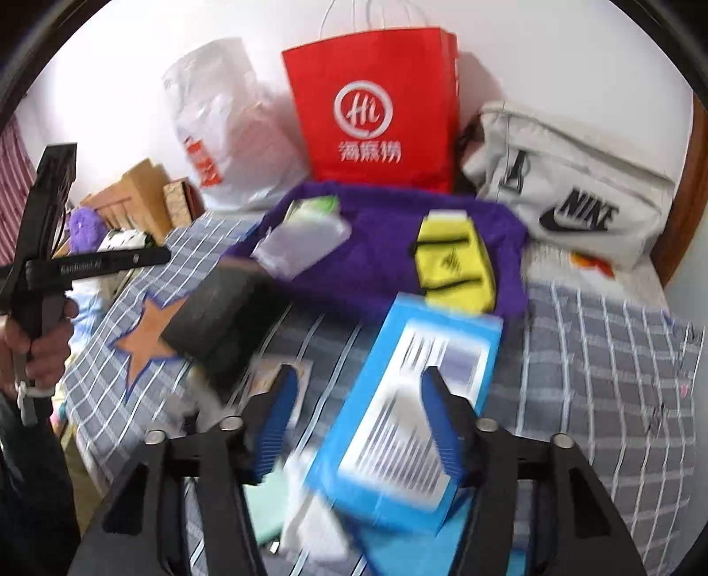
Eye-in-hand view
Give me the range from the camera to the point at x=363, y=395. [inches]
6.7

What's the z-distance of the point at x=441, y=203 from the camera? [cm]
34.8

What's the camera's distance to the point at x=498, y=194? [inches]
12.3

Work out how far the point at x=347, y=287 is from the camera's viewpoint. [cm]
30.1

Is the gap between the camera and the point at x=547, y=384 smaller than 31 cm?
Yes

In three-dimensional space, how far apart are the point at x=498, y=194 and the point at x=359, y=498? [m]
0.369

